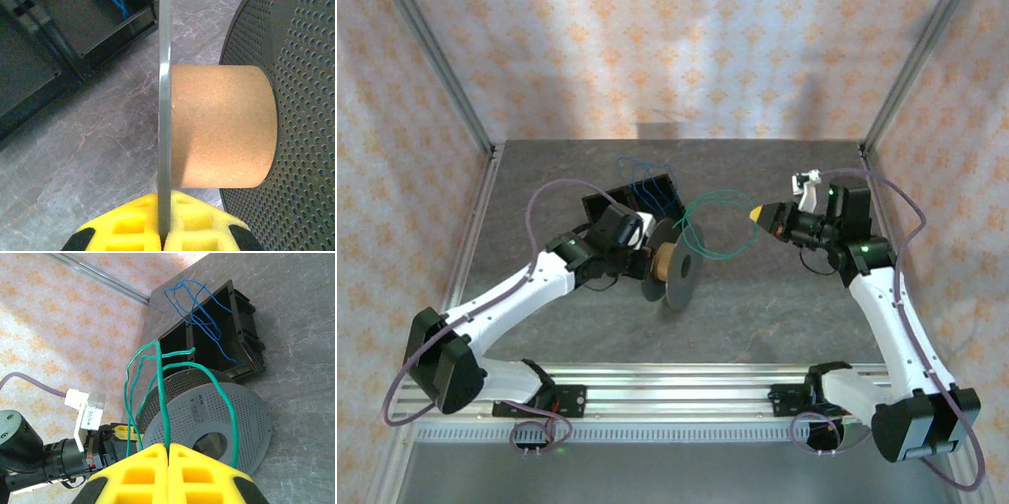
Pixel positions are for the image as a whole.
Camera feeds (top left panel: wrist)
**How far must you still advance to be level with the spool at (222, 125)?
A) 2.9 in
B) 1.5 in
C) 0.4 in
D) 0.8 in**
B

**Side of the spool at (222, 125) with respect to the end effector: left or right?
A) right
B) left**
A

